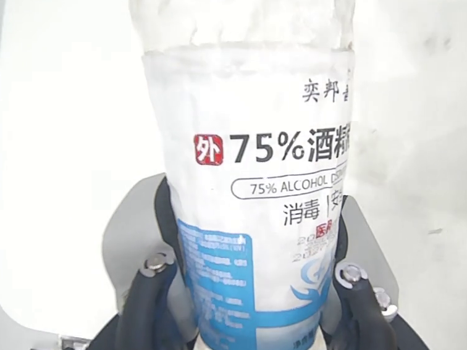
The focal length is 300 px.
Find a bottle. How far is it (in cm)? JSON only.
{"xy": [243, 6], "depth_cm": 6.3}
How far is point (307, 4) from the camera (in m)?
0.065
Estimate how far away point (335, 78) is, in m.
0.073
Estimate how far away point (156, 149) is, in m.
0.272
